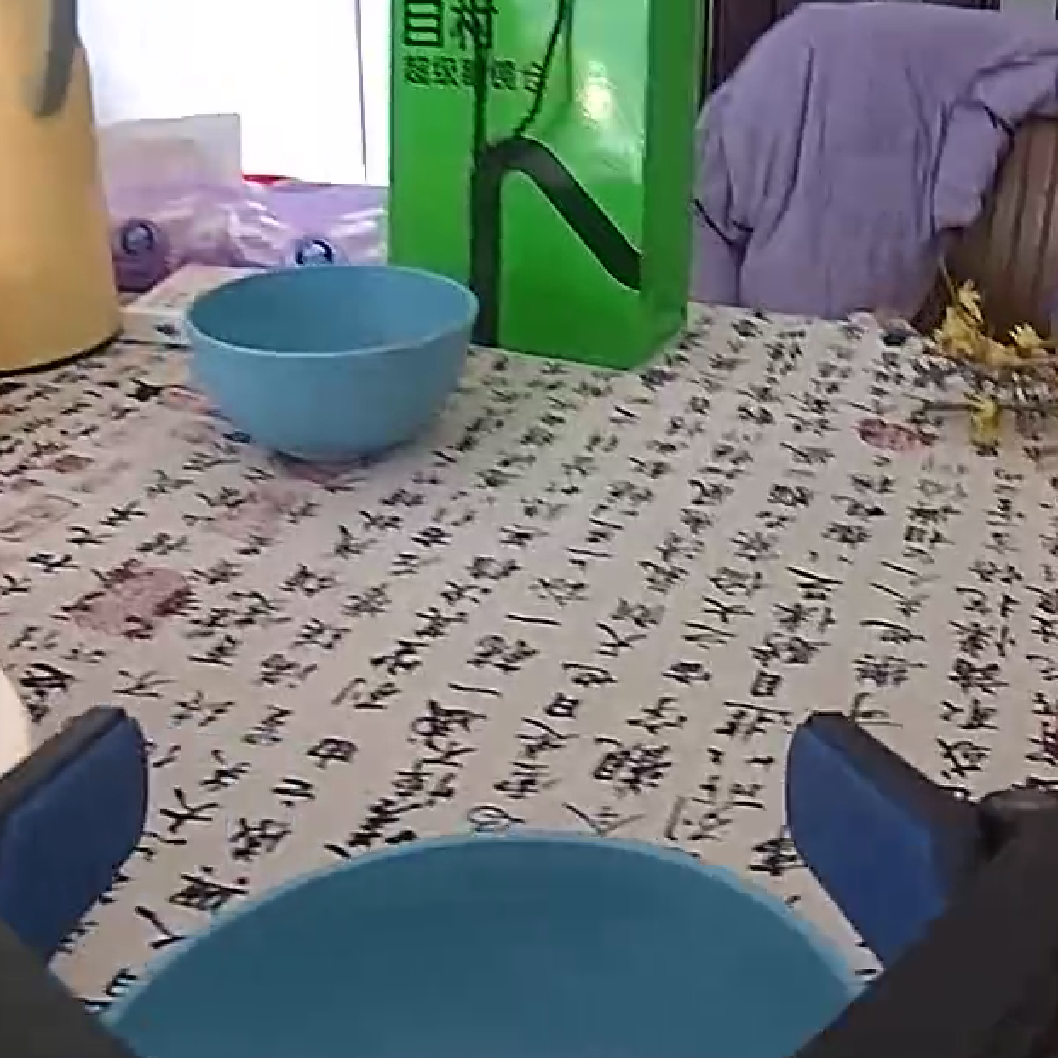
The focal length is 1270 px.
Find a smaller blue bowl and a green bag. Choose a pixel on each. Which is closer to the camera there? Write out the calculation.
Smaller blue bowl: at (329, 360), depth ≈ 57.5 cm
Green bag: at (547, 36), depth ≈ 70.7 cm
Depths: 57.5 < 70.7
Closer to the camera: smaller blue bowl
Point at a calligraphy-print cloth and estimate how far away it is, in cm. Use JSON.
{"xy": [585, 605], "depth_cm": 51.1}
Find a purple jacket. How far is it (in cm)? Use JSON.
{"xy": [859, 128], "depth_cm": 128.0}
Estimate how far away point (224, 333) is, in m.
0.663
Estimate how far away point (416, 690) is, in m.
0.459
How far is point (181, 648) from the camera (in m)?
0.484
